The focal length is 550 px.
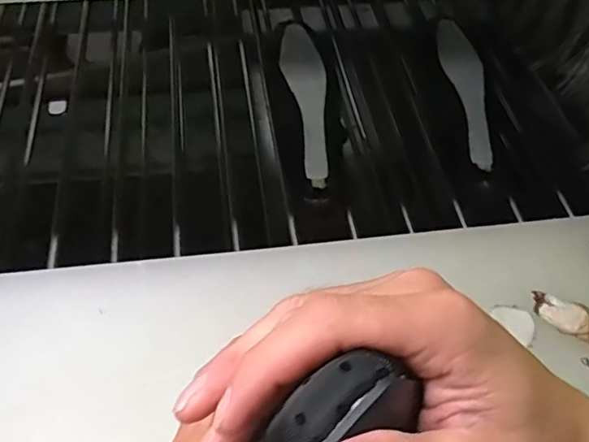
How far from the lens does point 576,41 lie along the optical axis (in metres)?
0.618

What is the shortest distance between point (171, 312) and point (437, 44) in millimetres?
464

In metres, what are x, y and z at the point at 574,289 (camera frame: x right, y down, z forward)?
(0.264, 0.065, 0.517)

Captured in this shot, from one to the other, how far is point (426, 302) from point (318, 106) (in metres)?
0.475

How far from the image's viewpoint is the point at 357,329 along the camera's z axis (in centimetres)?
17.9

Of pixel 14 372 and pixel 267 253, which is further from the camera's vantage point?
pixel 267 253

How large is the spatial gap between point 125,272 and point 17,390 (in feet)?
0.414

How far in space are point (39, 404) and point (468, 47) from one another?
606mm

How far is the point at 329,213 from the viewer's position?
0.610 m

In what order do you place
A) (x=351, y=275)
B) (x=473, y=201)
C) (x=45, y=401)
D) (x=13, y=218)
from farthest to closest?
(x=13, y=218) > (x=473, y=201) > (x=351, y=275) > (x=45, y=401)

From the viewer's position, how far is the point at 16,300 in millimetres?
474

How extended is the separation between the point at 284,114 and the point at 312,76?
5.5cm

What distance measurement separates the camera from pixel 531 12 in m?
0.698

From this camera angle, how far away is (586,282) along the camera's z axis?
0.518 meters

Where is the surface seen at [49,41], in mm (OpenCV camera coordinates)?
(-473, -347, 1056)

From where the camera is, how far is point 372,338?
179 mm

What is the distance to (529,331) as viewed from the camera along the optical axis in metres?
0.474

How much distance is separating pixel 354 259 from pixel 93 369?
24.6cm

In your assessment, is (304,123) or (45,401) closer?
(45,401)

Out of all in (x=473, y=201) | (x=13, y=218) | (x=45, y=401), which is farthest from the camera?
(x=13, y=218)

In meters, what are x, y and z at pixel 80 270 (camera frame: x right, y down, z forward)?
(-0.195, 0.045, 0.498)

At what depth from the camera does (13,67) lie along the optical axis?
3.348ft

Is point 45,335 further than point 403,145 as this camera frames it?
No
